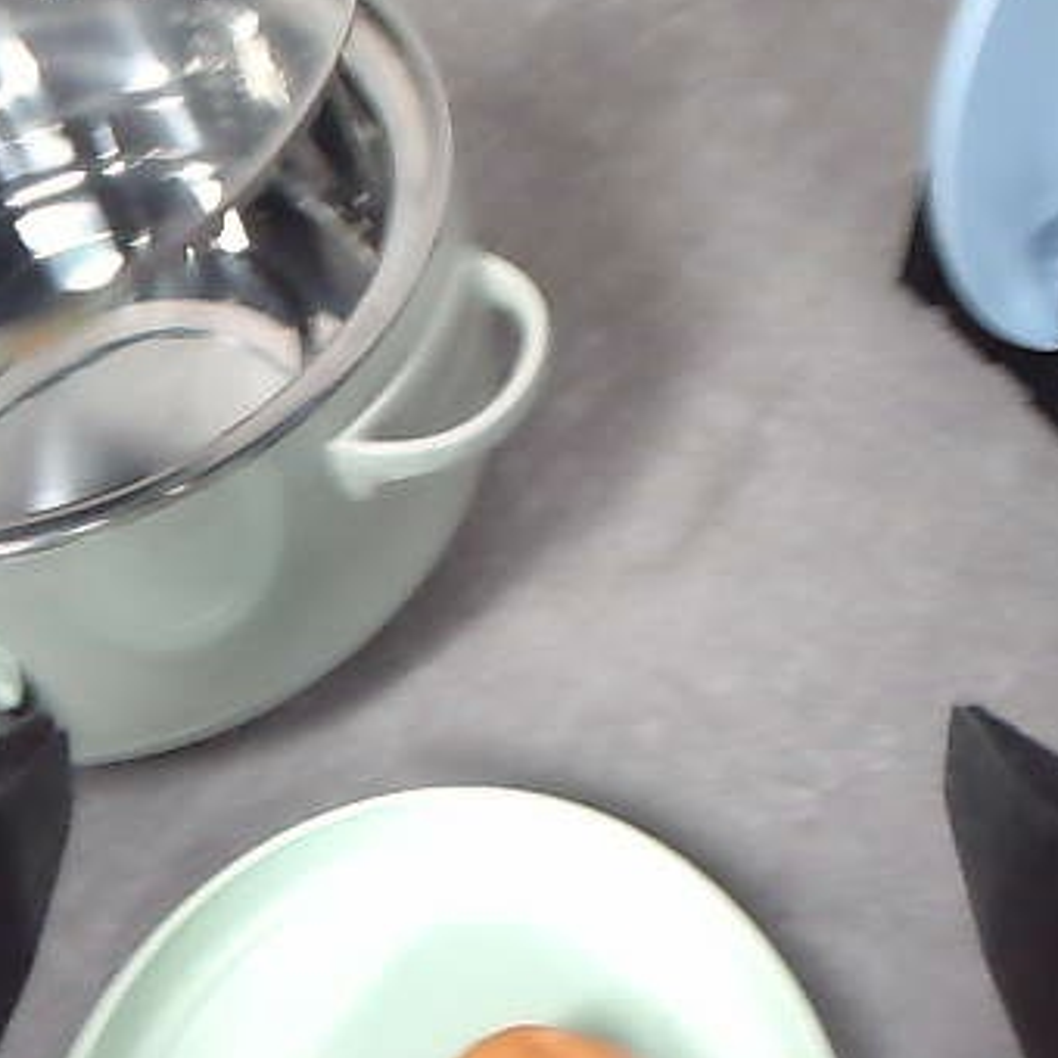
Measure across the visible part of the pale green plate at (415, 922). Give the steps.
True size ≈ 17.6 cm
Opposite edges: (113, 980), (795, 980)
Size in pixels = 795 − 113 = 682 px
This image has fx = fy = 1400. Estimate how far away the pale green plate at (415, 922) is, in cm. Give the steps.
Distance from the camera = focal length × true size / size in pixels = 1400 × 17.6 / 682 = 36.1 cm
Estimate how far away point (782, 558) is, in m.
0.458
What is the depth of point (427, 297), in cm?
36.7
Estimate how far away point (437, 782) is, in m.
0.423
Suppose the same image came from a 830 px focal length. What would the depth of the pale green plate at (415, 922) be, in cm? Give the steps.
Distance from the camera = focal length × true size / size in pixels = 830 × 17.6 / 682 = 21.4 cm
